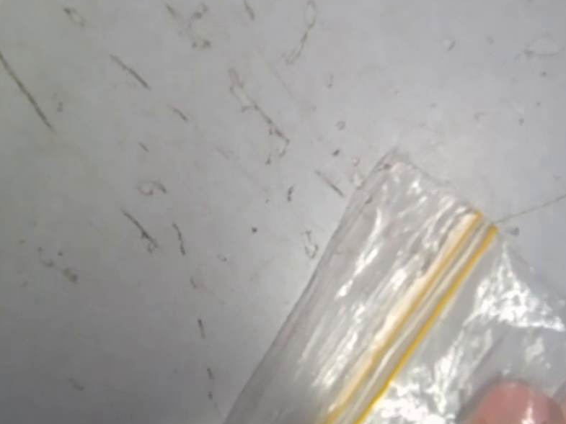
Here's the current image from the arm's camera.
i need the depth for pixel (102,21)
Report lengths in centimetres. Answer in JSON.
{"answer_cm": 8.0}
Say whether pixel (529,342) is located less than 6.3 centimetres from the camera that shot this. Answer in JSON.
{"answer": false}
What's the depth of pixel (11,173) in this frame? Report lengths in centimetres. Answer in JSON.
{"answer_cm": 8.1}
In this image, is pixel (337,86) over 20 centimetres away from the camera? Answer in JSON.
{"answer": false}
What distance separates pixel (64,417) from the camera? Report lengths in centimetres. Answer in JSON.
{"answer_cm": 9.2}
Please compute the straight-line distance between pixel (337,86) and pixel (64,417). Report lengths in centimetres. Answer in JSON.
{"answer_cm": 8.1}
